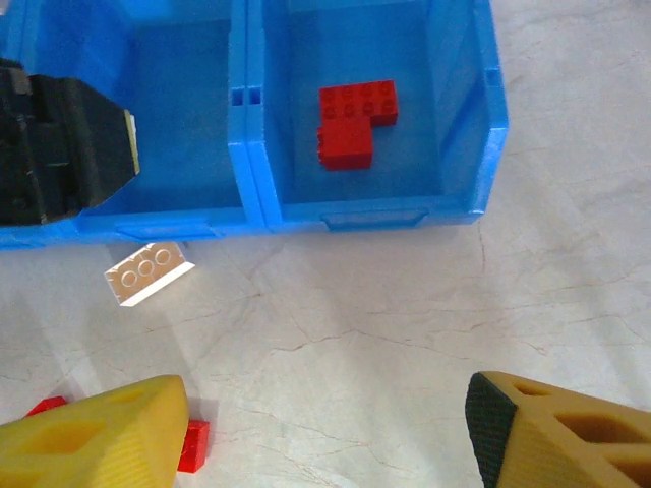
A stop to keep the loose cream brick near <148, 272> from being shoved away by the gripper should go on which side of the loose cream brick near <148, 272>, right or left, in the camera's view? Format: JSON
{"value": "left"}

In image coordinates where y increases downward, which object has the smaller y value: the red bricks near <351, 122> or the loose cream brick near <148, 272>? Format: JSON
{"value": "the red bricks"}

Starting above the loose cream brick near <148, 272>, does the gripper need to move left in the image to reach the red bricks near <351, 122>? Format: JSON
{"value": "no"}

